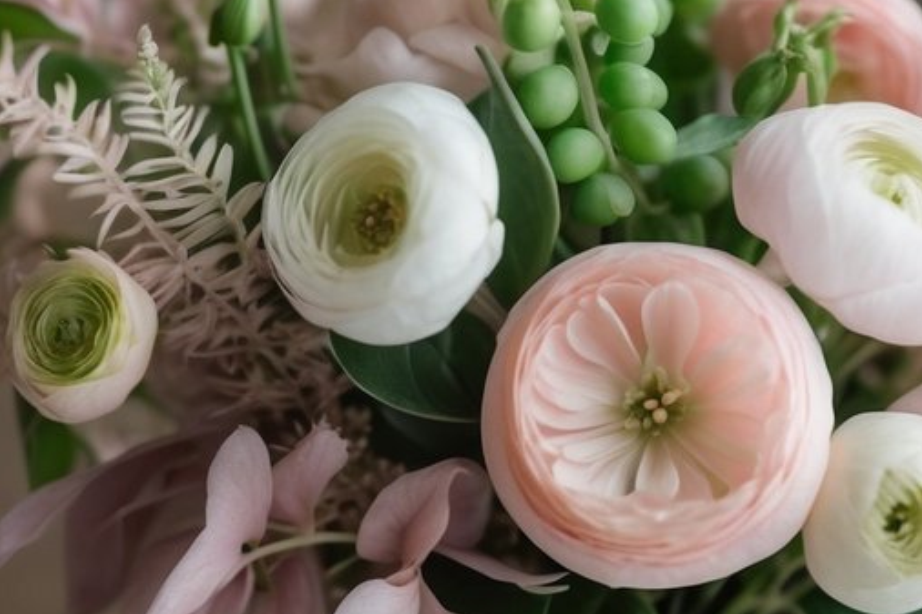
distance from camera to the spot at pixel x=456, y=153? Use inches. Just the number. 24.5
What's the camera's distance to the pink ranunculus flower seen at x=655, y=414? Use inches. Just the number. 25.4
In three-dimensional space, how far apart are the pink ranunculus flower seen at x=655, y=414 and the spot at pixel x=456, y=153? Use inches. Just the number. 2.6
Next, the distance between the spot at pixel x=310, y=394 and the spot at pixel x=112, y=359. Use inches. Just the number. 2.7
